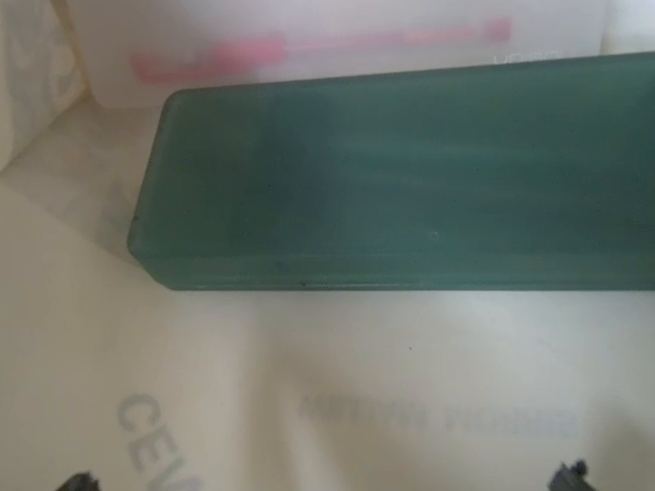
The depth of the point at (314, 260) is 145 mm.
The Euclidean distance from the point at (164, 158) to the point at (562, 484) measures 143 mm.
Relative to the camera, the point at (562, 484) sits at a depth of 92 mm.
Depth-wise, of the point at (617, 128) and the point at (268, 98), the nearer is the point at (617, 128).
Looking through the camera, the point at (605, 154) is about 142 mm away.
The point at (164, 158) has a depth from the camera of 163 mm.
